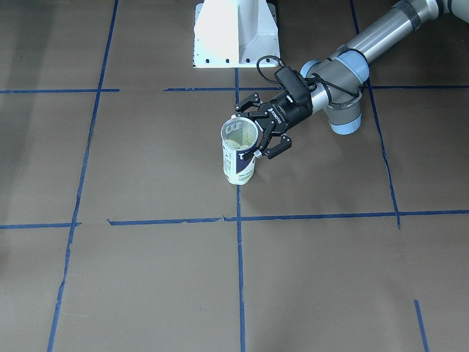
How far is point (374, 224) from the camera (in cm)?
84.3
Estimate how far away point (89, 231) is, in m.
0.81
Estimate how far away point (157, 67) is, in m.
1.01
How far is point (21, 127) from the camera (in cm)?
91.5
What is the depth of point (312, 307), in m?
0.76
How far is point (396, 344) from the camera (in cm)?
72.7
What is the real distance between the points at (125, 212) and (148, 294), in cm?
20.5
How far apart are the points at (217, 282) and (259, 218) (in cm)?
17.8
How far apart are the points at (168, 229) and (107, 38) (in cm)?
66.0
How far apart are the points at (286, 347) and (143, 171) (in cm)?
54.3
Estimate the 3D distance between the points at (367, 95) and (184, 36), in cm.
59.3
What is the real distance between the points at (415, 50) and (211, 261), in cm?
90.4
